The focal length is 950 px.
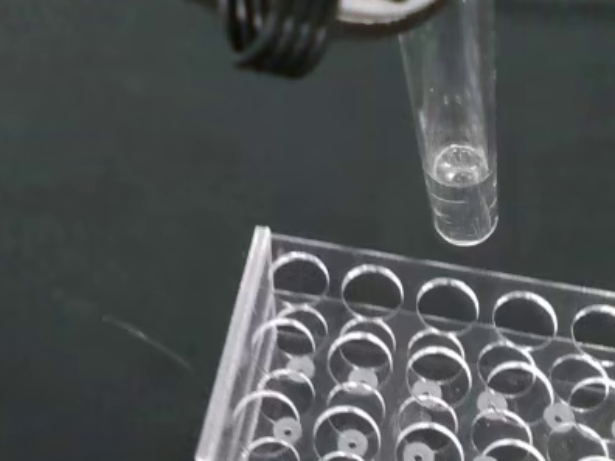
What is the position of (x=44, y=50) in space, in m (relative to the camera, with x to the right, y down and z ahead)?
(-0.128, -0.088, 0.457)

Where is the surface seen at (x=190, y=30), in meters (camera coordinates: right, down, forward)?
(-0.058, -0.099, 0.465)

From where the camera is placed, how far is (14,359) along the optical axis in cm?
36.7

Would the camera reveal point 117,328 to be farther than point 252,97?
No

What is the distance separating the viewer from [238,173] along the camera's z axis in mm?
417

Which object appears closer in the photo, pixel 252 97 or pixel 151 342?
pixel 151 342

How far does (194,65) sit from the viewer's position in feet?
1.483

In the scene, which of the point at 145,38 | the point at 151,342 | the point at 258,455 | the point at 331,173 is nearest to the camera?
the point at 258,455

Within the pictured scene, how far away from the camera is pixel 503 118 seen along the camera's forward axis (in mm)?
435

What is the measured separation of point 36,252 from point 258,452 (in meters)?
0.132

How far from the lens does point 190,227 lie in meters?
0.402

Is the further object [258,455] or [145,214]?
[145,214]

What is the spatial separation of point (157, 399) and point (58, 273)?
7.1cm

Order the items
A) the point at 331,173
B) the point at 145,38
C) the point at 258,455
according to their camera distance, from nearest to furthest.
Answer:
the point at 258,455
the point at 331,173
the point at 145,38

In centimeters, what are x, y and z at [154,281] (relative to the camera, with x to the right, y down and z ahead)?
(-6.3, 2.1, 38.7)

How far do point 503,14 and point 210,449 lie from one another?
29.2cm

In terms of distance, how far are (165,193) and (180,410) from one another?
0.101 meters

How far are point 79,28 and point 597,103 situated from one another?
0.820 ft

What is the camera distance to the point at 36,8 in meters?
0.472

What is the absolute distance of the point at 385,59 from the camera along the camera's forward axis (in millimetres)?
455

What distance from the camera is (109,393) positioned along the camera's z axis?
0.360 metres

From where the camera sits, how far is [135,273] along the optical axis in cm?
38.9

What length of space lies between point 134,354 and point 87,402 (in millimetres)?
25
